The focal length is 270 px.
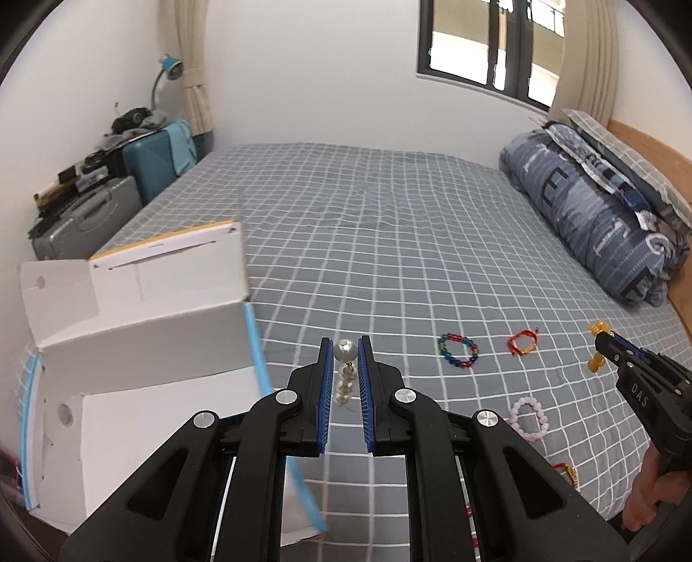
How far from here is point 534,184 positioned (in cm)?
78.1

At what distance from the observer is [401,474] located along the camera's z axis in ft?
0.753

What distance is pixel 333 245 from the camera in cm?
57.6

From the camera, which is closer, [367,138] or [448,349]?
[448,349]

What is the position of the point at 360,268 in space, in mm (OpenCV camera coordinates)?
(31, -30, 515)

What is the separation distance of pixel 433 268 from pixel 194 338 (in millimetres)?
455

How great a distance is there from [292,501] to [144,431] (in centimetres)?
20.6

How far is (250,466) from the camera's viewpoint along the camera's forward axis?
0.154ft

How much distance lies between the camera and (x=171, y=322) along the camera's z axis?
0.236 m

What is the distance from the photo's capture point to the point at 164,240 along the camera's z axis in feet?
1.323

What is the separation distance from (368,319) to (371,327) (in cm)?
1.7

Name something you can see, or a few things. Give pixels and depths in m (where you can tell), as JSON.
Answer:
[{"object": "rolled blue duvet", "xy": [596, 225]}, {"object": "multicoloured bead bracelet", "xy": [458, 351]}, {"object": "pearl bead strand", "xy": [344, 376]}, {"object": "open white box", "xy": [143, 341], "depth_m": 0.233}, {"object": "red cord bracelet", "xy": [523, 342]}, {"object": "grey checked bedspread", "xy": [389, 241], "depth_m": 0.603}]

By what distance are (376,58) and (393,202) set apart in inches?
27.17

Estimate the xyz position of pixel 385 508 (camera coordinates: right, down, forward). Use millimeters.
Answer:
(43, 231, 199)

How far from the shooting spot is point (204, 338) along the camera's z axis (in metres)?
0.267

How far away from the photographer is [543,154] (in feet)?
2.386

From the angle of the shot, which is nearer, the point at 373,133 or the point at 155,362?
the point at 155,362

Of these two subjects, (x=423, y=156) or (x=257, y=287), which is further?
(x=423, y=156)
